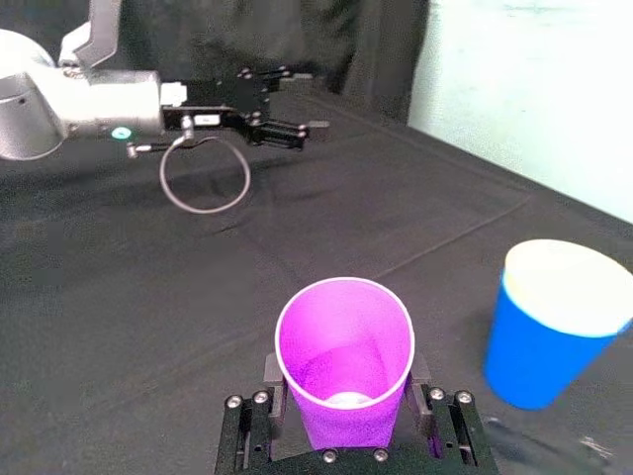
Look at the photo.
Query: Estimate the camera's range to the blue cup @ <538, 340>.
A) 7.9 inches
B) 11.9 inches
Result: A
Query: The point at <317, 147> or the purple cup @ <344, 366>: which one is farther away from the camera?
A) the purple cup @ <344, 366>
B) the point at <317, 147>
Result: B
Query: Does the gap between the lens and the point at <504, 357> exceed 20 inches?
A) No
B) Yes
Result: A
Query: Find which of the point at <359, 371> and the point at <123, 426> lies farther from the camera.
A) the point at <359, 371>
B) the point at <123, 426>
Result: B
